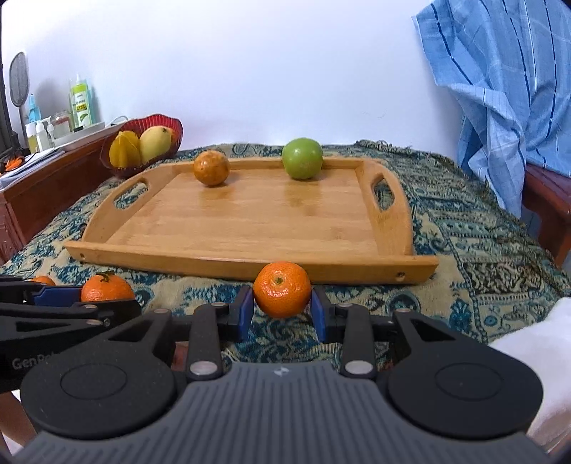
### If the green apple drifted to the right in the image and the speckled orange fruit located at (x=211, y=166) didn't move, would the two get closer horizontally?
No.

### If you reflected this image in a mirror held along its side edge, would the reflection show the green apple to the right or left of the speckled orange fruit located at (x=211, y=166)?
Left.

